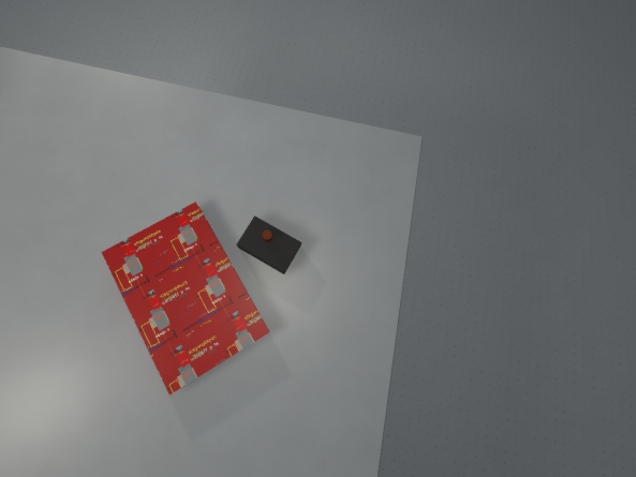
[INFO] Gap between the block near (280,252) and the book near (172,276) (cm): 1.7
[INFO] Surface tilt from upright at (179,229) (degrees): 90
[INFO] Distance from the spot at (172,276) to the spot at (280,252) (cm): 13.3
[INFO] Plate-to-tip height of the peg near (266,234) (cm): 1.6
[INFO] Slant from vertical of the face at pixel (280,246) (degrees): 90
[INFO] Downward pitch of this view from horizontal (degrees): 77
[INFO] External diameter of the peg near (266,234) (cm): 1.2
